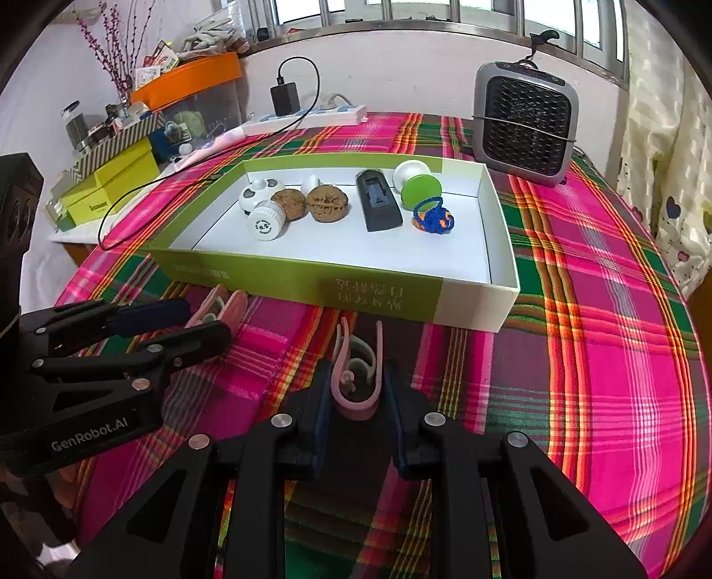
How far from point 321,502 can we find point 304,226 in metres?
0.188

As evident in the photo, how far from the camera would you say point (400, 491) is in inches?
3.65

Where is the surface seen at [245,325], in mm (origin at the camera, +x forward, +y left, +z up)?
(156, 66, -16)

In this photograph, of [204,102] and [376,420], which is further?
[204,102]

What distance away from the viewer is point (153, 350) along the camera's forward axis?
0.093m

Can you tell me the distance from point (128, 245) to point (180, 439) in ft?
0.896

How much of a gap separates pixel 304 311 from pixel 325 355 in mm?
32

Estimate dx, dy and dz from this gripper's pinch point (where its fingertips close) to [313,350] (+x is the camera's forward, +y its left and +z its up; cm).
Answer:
(1.2, 2.3, 0.9)

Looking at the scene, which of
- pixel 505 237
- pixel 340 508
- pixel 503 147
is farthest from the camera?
pixel 503 147

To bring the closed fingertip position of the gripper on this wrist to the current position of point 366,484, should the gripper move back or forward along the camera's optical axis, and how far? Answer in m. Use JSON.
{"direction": "back", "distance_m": 0.033}

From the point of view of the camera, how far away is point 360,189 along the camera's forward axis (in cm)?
20.7

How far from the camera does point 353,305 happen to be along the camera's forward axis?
0.482ft

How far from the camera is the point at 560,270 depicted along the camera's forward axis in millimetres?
159

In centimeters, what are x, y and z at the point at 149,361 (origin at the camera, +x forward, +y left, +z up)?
(8.5, 8.2, -2.5)

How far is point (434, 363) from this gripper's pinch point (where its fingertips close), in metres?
0.039

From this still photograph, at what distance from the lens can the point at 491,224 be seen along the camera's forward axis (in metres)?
0.168

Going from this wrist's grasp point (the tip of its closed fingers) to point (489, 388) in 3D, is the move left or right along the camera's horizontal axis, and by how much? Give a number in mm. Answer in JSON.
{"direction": "right", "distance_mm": 65}

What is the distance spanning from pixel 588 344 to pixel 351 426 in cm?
14.8

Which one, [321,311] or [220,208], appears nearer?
[321,311]

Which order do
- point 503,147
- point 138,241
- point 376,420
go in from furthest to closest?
1. point 138,241
2. point 503,147
3. point 376,420

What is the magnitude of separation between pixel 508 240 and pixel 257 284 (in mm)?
145

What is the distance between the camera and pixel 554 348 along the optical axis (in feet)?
0.407

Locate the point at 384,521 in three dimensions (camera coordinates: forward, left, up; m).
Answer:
(0.084, -0.012, -0.091)

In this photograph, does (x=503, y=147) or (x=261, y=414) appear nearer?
(x=261, y=414)

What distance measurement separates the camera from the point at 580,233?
0.185 metres

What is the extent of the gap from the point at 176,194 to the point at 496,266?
0.403 metres

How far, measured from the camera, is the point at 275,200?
0.203 meters
